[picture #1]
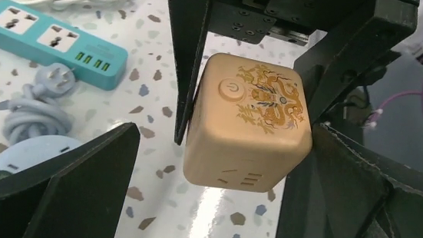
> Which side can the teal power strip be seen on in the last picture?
left
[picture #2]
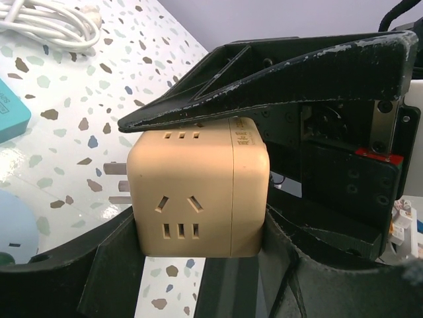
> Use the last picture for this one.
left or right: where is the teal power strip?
left
